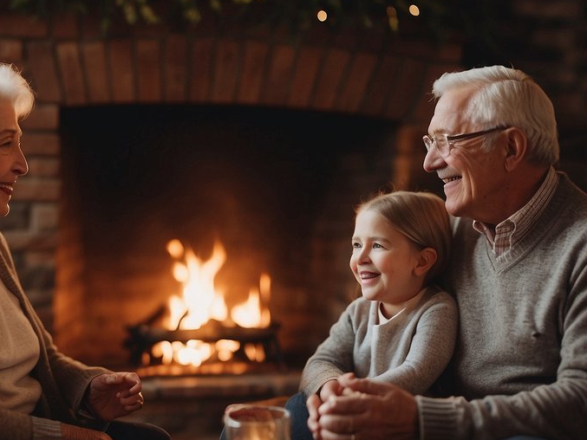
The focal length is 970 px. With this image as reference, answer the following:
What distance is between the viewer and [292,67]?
3184mm

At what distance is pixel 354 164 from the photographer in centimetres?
359

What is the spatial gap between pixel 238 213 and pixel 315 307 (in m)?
0.47

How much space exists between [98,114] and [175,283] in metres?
0.69

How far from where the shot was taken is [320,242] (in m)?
3.70

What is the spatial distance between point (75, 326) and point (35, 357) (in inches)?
61.1

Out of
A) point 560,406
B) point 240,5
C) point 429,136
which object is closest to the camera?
point 560,406

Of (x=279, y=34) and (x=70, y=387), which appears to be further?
(x=279, y=34)

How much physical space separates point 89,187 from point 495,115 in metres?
1.96

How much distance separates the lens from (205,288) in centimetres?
358

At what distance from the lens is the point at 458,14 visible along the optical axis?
3.26 m

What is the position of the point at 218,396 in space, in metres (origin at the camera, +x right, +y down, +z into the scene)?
(-0.25, 0.59, 3.23)

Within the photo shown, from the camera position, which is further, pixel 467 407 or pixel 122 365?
pixel 122 365

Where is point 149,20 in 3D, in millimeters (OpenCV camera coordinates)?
(-439, -611, 2924)

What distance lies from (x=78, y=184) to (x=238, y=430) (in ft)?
6.79

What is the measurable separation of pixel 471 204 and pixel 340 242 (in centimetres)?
173

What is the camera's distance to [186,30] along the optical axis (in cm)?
306

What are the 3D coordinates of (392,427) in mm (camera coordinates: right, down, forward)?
(165, 349, 1649)

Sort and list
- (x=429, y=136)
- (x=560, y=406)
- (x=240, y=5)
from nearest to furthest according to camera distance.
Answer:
(x=560, y=406) → (x=429, y=136) → (x=240, y=5)

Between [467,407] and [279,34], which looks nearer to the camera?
[467,407]

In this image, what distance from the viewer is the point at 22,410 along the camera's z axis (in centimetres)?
188

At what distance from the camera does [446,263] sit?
79.7 inches

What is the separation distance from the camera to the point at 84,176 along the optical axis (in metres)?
3.47
